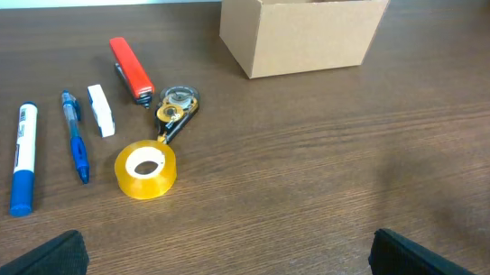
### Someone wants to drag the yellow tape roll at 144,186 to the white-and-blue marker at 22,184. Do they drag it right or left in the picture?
left

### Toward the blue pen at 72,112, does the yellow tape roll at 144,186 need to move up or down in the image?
up

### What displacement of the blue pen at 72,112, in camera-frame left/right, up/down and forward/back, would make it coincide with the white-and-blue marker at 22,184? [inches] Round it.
left by 0 in, down by 3 in and back by 3 in

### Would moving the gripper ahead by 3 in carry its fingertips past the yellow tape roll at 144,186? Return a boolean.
false

